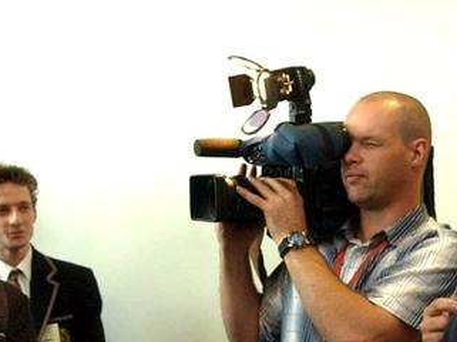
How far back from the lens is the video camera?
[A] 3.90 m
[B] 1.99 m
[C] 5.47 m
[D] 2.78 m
[B] 1.99 m
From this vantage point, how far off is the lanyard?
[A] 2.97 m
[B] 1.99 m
[B] 1.99 m
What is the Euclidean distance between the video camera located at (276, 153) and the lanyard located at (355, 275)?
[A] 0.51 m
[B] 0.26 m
[B] 0.26 m
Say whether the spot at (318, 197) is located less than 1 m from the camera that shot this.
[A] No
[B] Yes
[A] No
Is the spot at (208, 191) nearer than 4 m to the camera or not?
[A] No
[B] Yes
[B] Yes
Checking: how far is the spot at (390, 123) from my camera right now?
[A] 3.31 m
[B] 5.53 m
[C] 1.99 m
[C] 1.99 m
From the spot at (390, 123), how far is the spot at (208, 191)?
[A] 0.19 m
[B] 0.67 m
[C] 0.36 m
[C] 0.36 m
